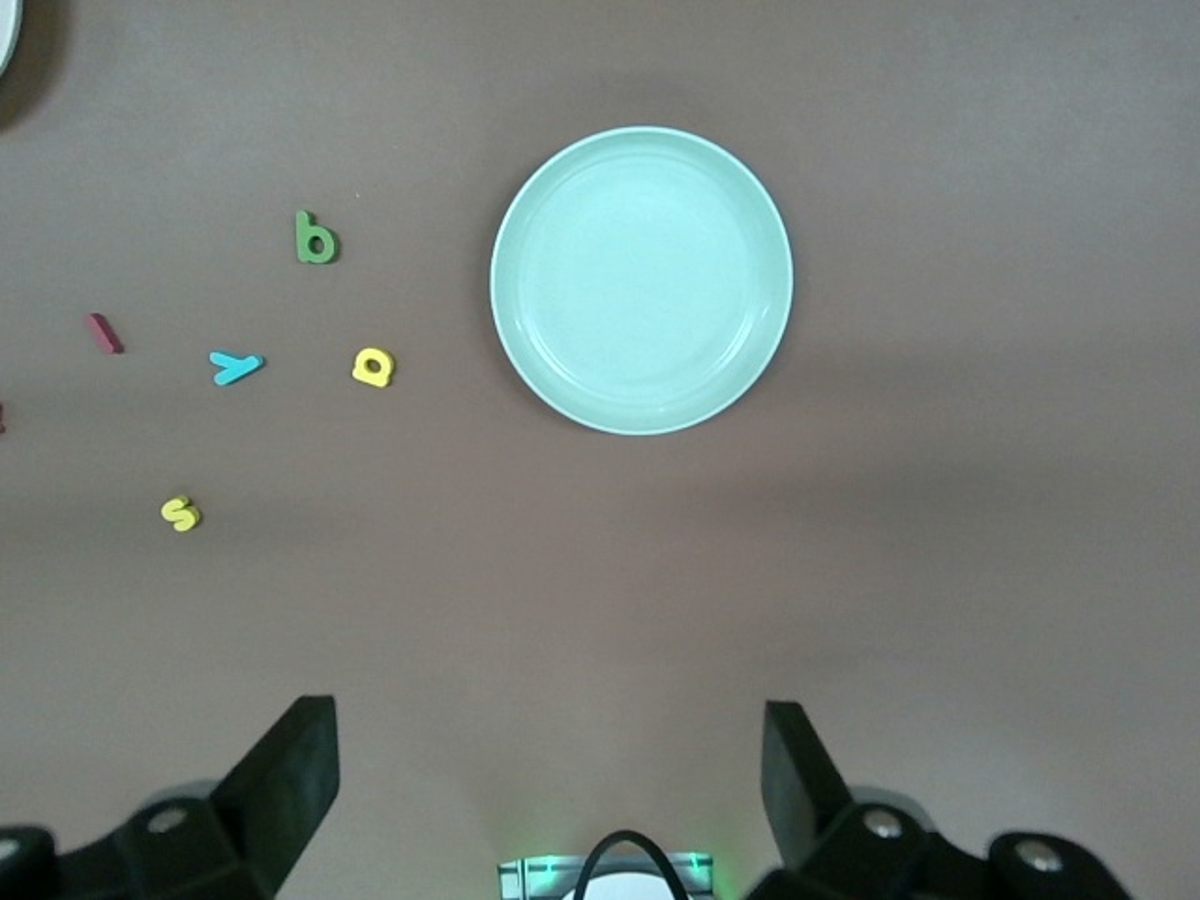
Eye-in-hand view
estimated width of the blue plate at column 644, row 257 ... 20 centimetres
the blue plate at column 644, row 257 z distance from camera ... 49 centimetres
